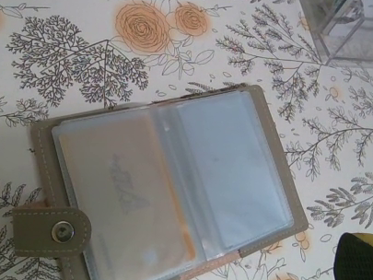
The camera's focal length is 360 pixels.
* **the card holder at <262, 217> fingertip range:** 14.5 cm.
